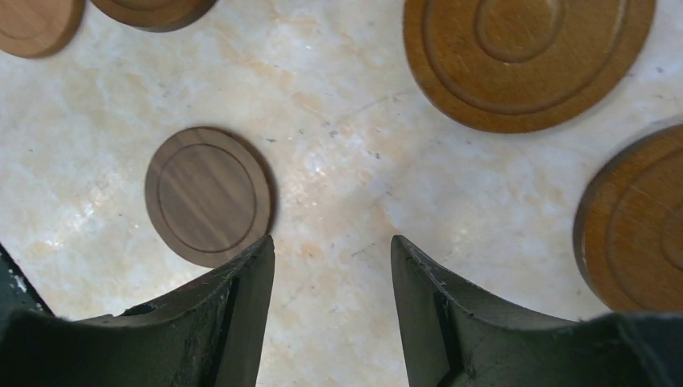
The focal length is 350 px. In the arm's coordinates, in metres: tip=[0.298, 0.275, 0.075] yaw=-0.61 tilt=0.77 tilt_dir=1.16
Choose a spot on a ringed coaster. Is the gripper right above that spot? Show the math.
Ringed coaster: pixel (629, 215)
Where the gripper would land: (353, 219)
Gap right in the picture: about 0.139 m
Gap up in the picture: about 0.009 m
Picture right, in the arm's axes = (cos(yaw), sin(yaw)) = (cos(-0.61), sin(-0.61)) = (0.820, -0.573)
Picture up, in the arm's axes = (-sin(yaw), cos(yaw)) = (0.573, 0.820)
Move = gap right * picture right + gap up * picture up = 0.139 * (0.820, -0.573) + 0.009 * (0.573, 0.820) = (0.119, -0.072) m
Target = tip + move = (0.298, 0.275) + (0.119, -0.072) = (0.417, 0.203) m
Distance to move = sqrt(0.119^2 + (-0.072)^2) = 0.139 m
Lined up (within 0.02 m)? 0.139 >= 0.02, so no
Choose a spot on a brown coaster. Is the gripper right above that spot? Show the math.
Brown coaster: pixel (518, 60)
Where the gripper would land: (353, 219)
Gap right in the picture: about 0.082 m
Gap up in the picture: about 0.084 m
Picture right, in the arm's axes = (cos(yaw), sin(yaw)) = (cos(-0.61), sin(-0.61)) = (0.820, -0.573)
Picture up, in the arm's axes = (-sin(yaw), cos(yaw)) = (0.573, 0.820)
Move = gap right * picture right + gap up * picture up = 0.082 * (0.820, -0.573) + 0.084 * (0.573, 0.820) = (0.115, 0.022) m
Target = tip + move = (0.298, 0.275) + (0.115, 0.022) = (0.413, 0.297) m
Distance to move = sqrt(0.115^2 + 0.022^2) = 0.117 m
Lined up (within 0.02 m)? 0.117 >= 0.02, so no
